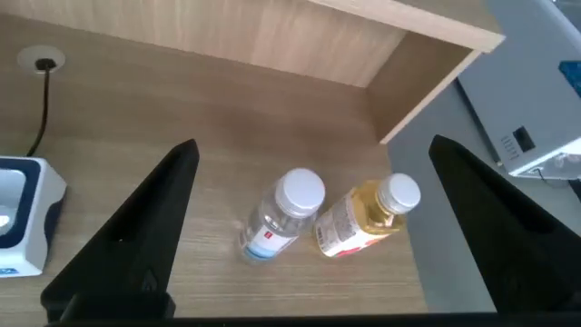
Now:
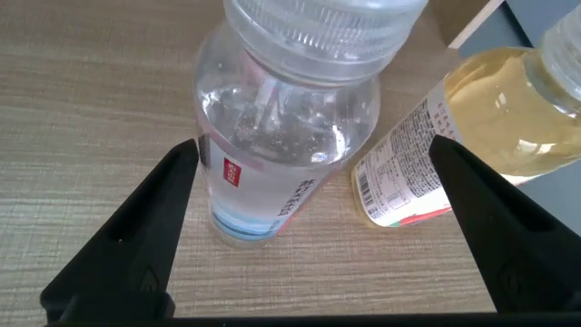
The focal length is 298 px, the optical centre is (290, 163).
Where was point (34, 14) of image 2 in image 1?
[137, 125]
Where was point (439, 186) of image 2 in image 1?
[351, 237]
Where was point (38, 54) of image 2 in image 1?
[141, 150]
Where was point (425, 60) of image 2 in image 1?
[364, 152]
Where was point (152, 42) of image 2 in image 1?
[202, 142]
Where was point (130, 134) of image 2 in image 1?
[192, 199]
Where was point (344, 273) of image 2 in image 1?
[307, 282]
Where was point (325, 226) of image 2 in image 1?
[298, 255]
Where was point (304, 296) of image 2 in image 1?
[285, 293]
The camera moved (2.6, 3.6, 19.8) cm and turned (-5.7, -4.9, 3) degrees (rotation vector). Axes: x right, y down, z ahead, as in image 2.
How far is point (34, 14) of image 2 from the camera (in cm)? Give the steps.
Match in image 1: (137, 125)
Lens distortion: small
Corrected for the turn = (137, 125) rotated by (5.7, 4.9, -3) degrees = (163, 104)
Shift in x = 163 - 34 = 129 px
Pixels from centre = 163 - 290 = -127 px
Depth = (focal length * move right - pixels from centre * move ahead) / shift = (298 * 2.6 - (-127) * 19.8) / 129 = (774.8 - (-2514.6)) / 129 = 3289.4 / 129 = 25.5 cm
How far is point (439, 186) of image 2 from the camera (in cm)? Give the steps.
Match in image 1: (351, 237)
Lens distortion: small
Corrected for the turn = (351, 237) rotated by (5.7, 4.9, -3) degrees = (380, 203)
Shift in x = 380 - 439 = -59 px
Pixels from centre = 380 - 290 = 90 px
Depth = (focal length * move right - pixels from centre * move ahead) / shift = (298 * 2.6 - 90 * 19.8) / (-59) = (774.8 - 1782) / (-59) = -1007.2 / (-59) = 17.1 cm
